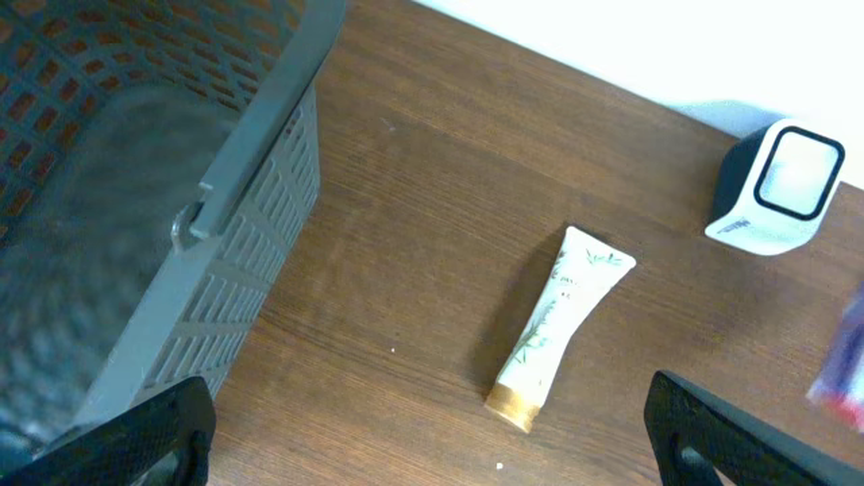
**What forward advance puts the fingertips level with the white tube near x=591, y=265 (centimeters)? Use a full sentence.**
In the pointing direction, the distance still to close between the jaws and the white tube near x=591, y=265 is 32.9 cm.

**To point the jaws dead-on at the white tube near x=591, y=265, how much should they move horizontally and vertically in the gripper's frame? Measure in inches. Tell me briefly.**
Shift 6.5 in to the right and 5.8 in down.

